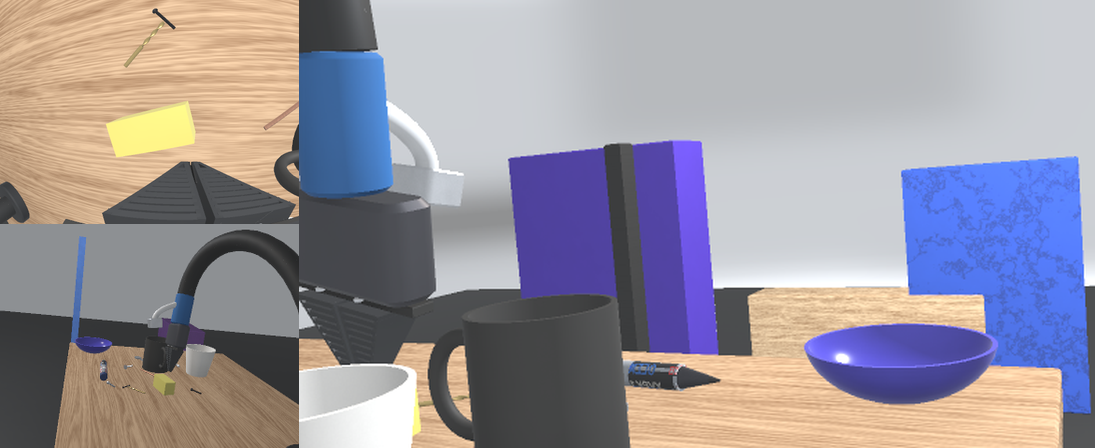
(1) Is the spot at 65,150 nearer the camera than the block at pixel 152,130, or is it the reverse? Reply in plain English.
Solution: It looks like the block at pixel 152,130 is nearer.
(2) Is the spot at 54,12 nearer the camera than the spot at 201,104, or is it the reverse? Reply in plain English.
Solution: It looks like the spot at 201,104 is nearer.
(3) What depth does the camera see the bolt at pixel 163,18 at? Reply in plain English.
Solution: Around 133 millimetres.
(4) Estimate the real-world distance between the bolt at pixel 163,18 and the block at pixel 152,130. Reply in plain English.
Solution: Somewhere around 93 millimetres.
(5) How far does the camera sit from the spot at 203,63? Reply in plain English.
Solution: The depth is 133 millimetres.
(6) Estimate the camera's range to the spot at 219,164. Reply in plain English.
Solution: About 141 millimetres from the camera.
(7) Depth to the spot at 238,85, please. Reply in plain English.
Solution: Looks like 128 millimetres.
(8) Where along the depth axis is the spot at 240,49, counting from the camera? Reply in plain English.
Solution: Roughly 123 millimetres.
